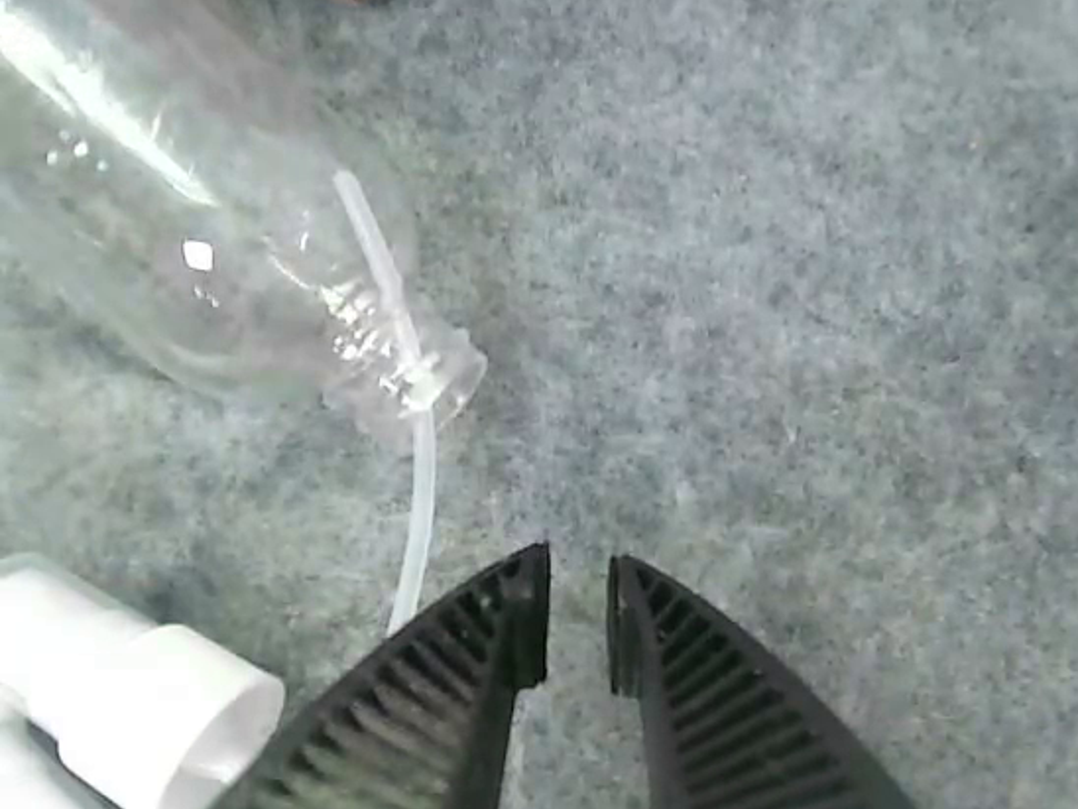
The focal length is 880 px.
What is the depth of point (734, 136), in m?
0.149
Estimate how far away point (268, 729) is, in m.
0.128
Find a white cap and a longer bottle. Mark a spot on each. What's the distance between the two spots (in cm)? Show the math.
White cap: at (154, 713), depth ≈ 11.4 cm
Longer bottle: at (199, 207), depth ≈ 13.8 cm
Difference across the image ≈ 7.1 cm
Depth difference = 13.8 - 11.4 = 2.4 cm
Distance = √(difference across the image² + depth difference²) = √(7.1² + 2.4²) = 7.5 cm
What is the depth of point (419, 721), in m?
0.094
